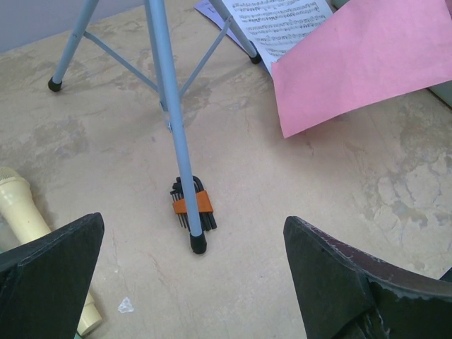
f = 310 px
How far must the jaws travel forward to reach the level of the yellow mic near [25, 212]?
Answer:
12.3 centimeters.
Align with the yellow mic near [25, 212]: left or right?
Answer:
Left.
